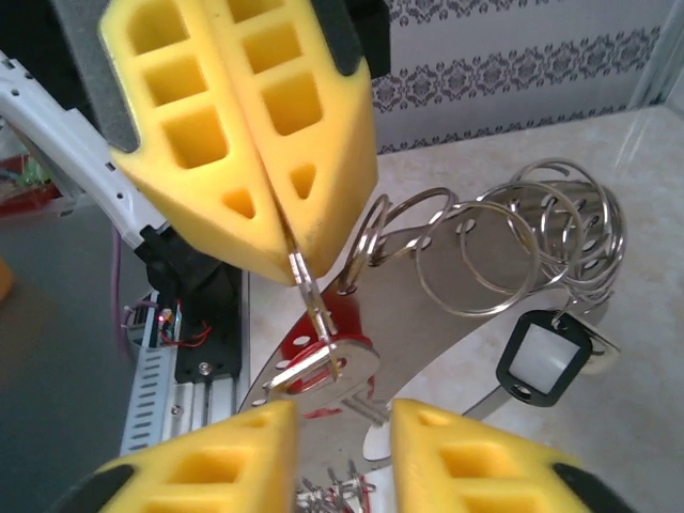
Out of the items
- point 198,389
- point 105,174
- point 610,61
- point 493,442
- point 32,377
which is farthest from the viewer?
point 610,61

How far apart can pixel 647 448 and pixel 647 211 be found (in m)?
0.32

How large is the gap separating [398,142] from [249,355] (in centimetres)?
47.6

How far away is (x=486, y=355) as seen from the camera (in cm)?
43.8

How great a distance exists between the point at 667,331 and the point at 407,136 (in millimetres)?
488

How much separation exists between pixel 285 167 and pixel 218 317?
1.440ft

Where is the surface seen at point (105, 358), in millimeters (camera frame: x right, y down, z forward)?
(-274, 113, 483)

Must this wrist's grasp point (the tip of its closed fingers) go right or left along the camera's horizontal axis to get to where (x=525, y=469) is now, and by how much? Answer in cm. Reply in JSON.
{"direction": "right", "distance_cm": 2.7}

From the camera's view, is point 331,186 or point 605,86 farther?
point 605,86

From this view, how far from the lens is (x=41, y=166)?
26.54 inches

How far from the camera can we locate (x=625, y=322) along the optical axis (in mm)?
444

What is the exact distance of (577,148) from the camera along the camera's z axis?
650 mm

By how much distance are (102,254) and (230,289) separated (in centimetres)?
24.6

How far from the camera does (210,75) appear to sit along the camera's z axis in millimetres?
77

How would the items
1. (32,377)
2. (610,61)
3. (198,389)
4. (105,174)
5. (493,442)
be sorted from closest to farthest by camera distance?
(493,442) < (105,174) < (198,389) < (32,377) < (610,61)

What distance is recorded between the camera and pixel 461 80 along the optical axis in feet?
2.27

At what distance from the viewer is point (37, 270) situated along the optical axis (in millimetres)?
589

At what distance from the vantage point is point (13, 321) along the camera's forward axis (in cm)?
53.2

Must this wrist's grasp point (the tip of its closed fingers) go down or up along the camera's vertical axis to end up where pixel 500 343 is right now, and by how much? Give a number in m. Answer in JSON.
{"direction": "down", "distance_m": 0.052}

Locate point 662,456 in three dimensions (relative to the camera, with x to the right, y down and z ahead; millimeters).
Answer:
(275, 168, 358)

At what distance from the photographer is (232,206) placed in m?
0.08

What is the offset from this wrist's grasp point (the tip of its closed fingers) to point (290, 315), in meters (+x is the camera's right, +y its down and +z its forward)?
(-0.062, 0.029, 0.403)

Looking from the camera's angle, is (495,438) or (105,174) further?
(105,174)

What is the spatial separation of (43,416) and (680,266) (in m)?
0.73

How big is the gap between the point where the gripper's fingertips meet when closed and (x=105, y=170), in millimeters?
367

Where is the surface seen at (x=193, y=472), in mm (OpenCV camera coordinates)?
(-25, 36, 70)

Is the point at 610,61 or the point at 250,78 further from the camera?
the point at 610,61
